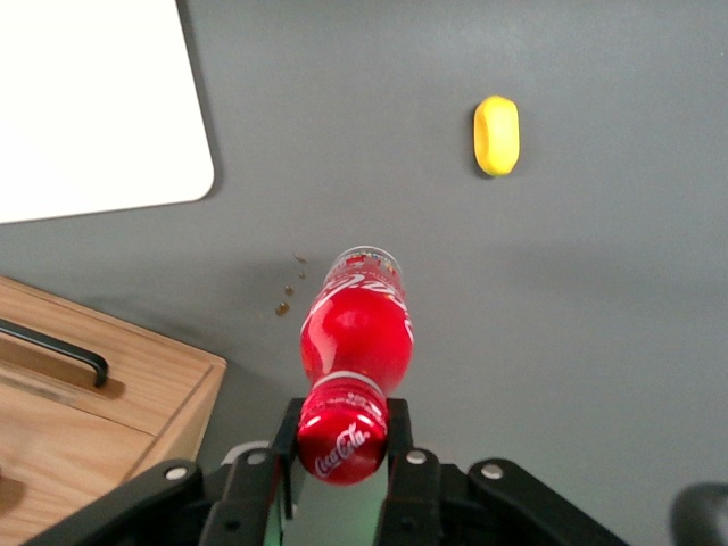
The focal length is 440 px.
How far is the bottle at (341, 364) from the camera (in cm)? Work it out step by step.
Physical span ≈ 4.3 cm
Edge pixels: (303, 363), (406, 367)
Span in the image = √((406 - 303)² + (367 - 363)²) = 103 px
Distance from the camera = focal length × physical span / span in the image = 440 × 4.3 / 103 = 18.4 cm
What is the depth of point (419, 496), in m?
0.091
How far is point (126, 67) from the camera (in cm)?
47.5
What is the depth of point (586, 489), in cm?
65.8
